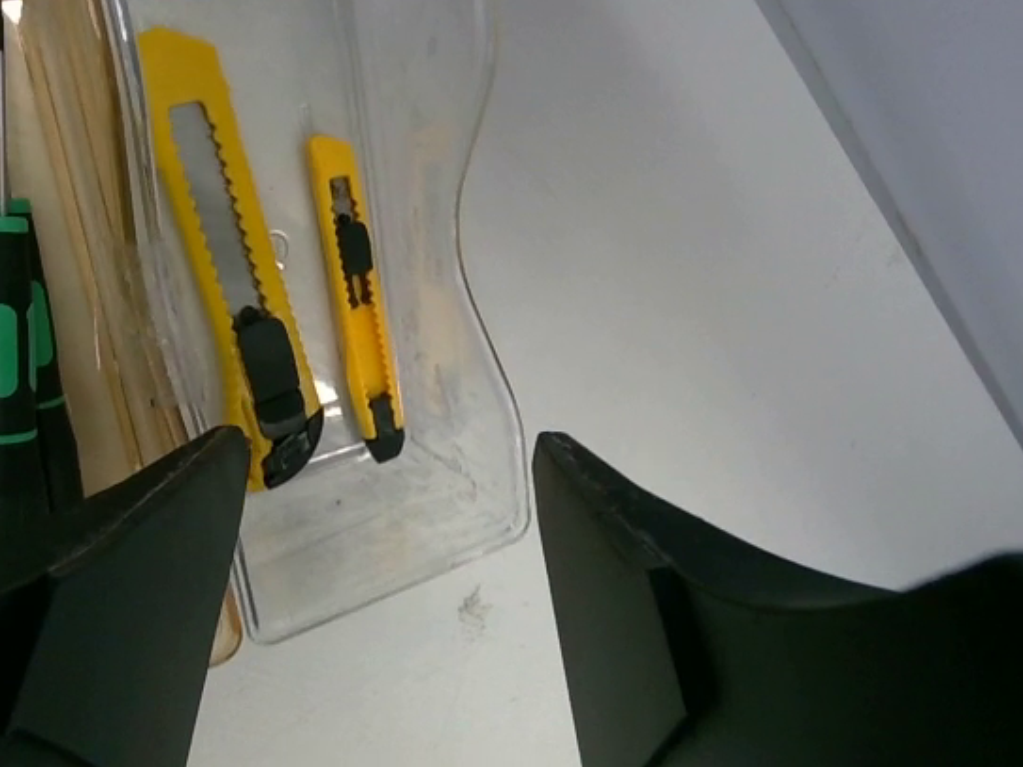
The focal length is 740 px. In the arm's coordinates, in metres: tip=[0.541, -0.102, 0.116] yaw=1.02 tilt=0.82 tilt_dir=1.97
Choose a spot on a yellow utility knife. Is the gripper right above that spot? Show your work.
Yellow utility knife: pixel (272, 404)
Where the gripper would land: (270, 371)
Error right in the picture ≈ 0.000 m
Error up in the picture ≈ -0.009 m
Picture right, in the arm's axes = (cos(yaw), sin(yaw)) = (cos(1.02), sin(1.02)) = (0.523, 0.852)
Picture up, in the arm's axes = (-sin(yaw), cos(yaw)) = (-0.852, 0.523)
Move = error right × picture right + error up × picture up = 0.000 × (0.523, 0.852) + (-0.009) × (-0.852, 0.523) = (0.008, -0.005) m
New position = tip + move = (0.541, -0.102) + (0.008, -0.005) = (0.549, -0.107) m
Distance to move = √(0.008² + (-0.005)²) = 0.009 m
Lined up (within 0.02 m)? 0.009 < 0.02, so yes
